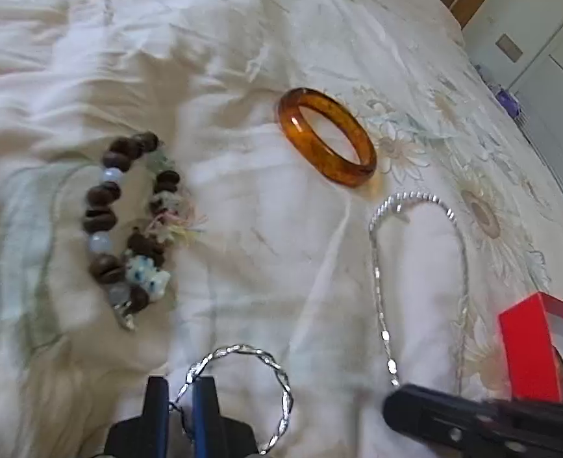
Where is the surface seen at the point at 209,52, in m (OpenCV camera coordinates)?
(-0.036, -0.103, 0.213)

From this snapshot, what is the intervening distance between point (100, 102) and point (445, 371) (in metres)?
0.209

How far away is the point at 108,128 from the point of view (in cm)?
14.3

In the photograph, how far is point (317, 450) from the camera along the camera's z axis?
13.1 centimetres

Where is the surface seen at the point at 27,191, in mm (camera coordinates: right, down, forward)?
(-82, -15, 112)

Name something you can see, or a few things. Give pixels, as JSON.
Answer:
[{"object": "twisted silver ring bracelet", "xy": [285, 386]}, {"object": "brown bead bracelet", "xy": [128, 235]}]

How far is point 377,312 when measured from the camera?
7.42 inches

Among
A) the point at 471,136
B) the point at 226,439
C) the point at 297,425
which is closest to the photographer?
the point at 226,439

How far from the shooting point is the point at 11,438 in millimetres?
77

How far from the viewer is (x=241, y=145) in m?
0.203

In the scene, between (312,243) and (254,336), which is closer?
(254,336)

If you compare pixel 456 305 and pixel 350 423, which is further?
pixel 456 305

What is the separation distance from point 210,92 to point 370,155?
11.5 cm

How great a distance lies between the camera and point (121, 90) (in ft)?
0.515

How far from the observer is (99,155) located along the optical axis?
0.439ft

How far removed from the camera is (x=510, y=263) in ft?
1.016

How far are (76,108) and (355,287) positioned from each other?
146 mm

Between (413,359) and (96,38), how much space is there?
0.229 meters
